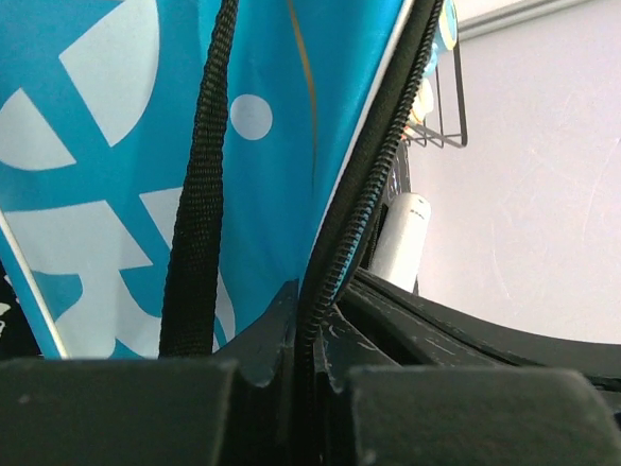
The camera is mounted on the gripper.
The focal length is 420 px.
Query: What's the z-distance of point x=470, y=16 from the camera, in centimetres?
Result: 77.1 cm
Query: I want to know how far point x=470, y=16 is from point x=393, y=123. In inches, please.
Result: 31.8 in
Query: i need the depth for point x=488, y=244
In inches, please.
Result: 30.4 in
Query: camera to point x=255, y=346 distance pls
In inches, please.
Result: 3.4 in
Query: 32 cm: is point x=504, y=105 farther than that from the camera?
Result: yes
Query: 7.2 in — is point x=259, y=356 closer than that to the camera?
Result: yes
